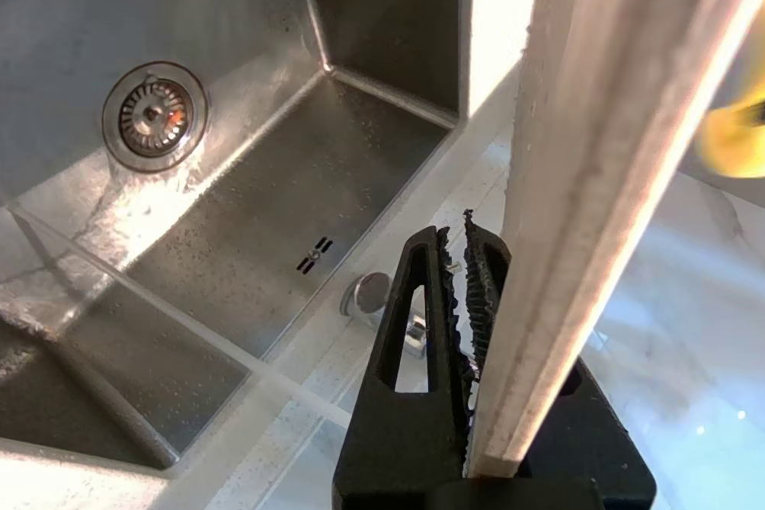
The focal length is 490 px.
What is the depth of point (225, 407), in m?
0.48
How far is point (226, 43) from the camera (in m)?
0.53
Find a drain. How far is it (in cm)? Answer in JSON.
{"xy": [153, 117], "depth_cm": 49.8}
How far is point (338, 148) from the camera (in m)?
0.62
